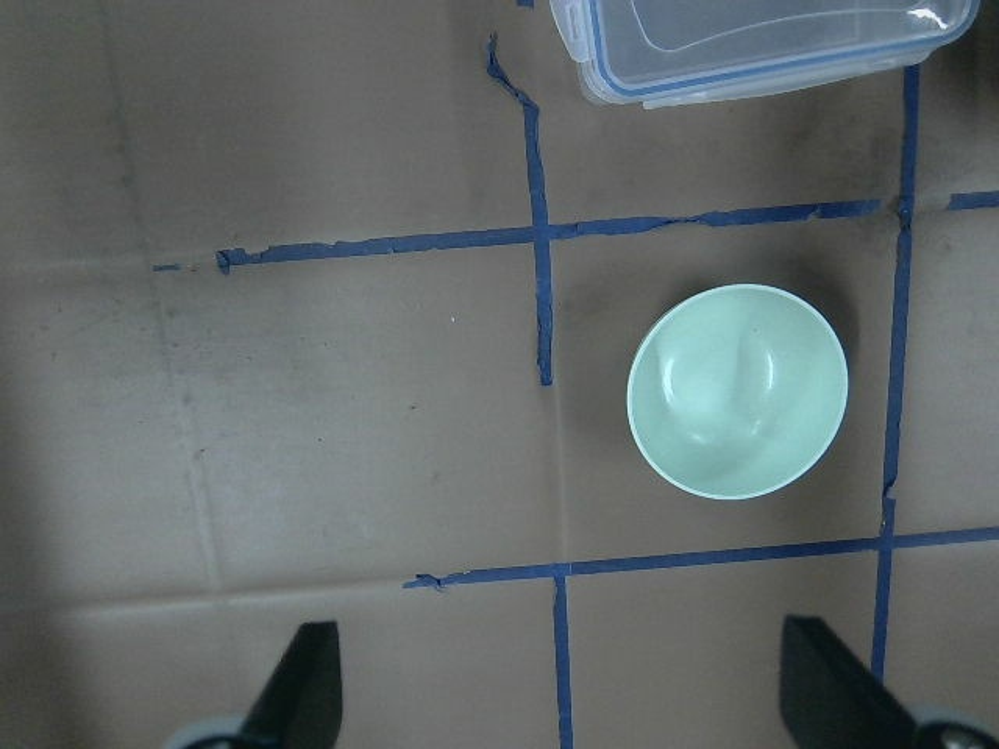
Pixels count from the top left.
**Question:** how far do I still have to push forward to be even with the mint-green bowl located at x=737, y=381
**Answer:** About 33.3cm, forward only.

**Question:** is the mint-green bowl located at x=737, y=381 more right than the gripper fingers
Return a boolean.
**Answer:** true

